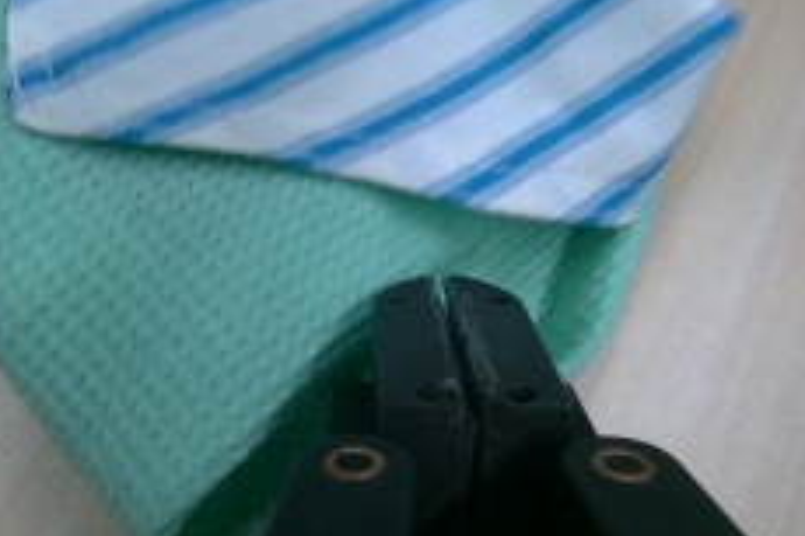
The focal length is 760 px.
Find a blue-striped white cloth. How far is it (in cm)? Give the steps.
Pixel: (442, 36)
Edge pixels: (8, 49), (715, 49)
Apparent span = 715 - 8 = 707 px
Physical span ≈ 11.0 cm
Distance from the camera = focal length * physical span / apparent span = 760 * 11.0 / 707 = 11.8 cm
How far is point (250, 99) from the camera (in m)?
0.10
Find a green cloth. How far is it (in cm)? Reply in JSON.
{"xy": [169, 271], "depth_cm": 9.1}
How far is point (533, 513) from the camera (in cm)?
7.6
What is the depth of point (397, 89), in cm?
12.4
